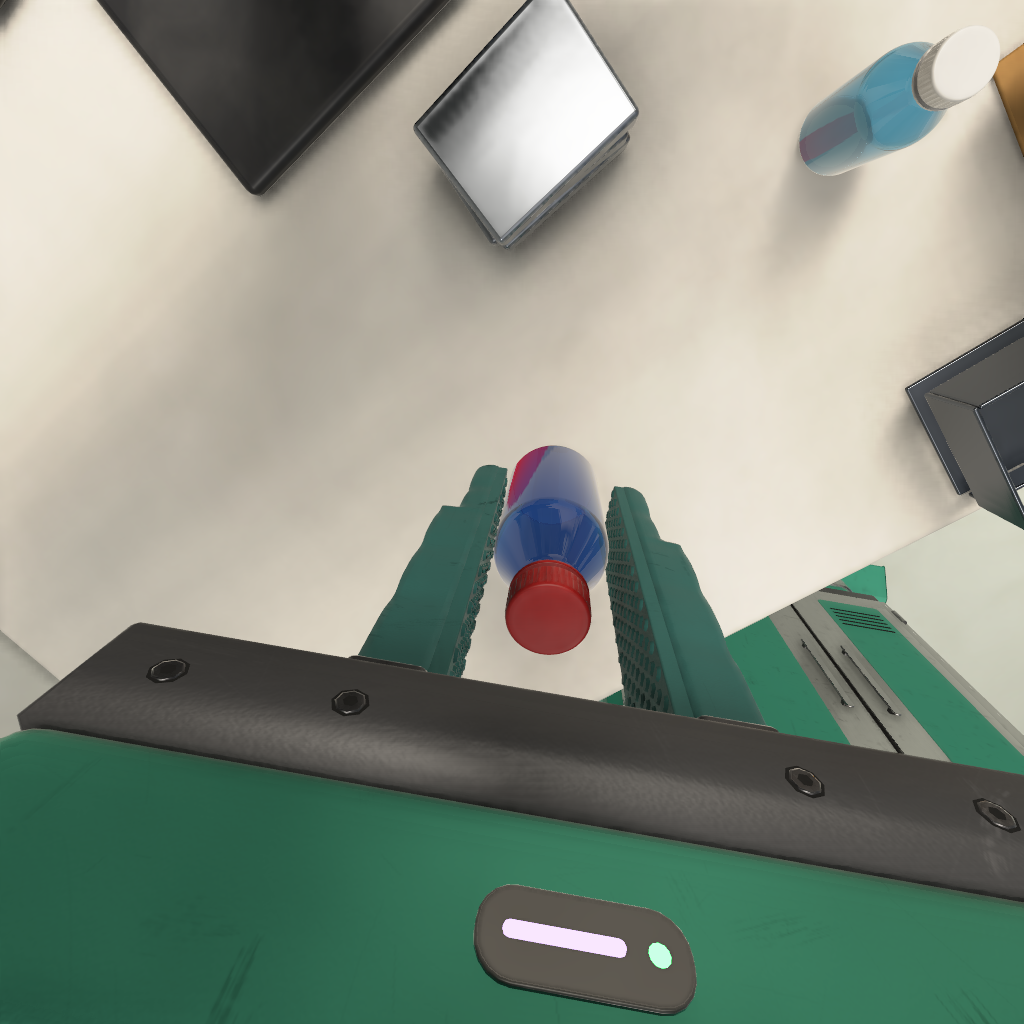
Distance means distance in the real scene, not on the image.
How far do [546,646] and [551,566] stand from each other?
22 mm

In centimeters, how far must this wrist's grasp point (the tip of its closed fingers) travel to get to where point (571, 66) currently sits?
21.4

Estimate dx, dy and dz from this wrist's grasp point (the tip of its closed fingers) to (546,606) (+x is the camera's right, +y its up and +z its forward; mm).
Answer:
(-7, -28, -59)

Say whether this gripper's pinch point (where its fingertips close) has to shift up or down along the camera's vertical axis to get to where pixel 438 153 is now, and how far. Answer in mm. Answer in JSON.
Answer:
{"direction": "up", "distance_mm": 178}

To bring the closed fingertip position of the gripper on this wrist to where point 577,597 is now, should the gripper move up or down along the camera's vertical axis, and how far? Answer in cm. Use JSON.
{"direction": "down", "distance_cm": 2.5}

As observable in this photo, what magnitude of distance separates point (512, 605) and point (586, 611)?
20 mm

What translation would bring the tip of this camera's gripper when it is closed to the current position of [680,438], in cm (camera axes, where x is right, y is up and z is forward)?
(10.0, 4.9, 17.3)

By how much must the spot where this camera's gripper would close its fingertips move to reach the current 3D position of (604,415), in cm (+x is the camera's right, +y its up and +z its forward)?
(4.8, 6.4, 17.2)

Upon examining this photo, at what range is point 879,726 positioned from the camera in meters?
0.641

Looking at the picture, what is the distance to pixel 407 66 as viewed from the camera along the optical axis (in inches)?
12.34

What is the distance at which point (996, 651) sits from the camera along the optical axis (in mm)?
1244

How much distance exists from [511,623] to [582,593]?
2.1cm

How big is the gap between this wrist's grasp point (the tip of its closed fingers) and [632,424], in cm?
19.4

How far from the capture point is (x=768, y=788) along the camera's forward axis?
6.8cm

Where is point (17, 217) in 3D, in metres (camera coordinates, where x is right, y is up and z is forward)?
(-0.327, 0.195, 0.363)

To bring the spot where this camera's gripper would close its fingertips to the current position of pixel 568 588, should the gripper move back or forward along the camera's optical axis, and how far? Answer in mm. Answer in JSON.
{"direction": "back", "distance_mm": 61}

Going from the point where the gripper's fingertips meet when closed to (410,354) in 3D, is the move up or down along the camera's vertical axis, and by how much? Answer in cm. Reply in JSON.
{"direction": "up", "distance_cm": 10.5}

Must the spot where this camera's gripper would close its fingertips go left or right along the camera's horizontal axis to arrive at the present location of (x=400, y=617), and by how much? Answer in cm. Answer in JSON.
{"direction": "left", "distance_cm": 3.8}

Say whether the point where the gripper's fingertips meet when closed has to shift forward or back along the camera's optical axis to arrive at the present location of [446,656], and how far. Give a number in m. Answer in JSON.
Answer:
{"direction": "back", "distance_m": 0.108}

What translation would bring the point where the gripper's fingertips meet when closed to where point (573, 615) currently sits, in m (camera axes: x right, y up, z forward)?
(0.000, -0.030, -0.058)
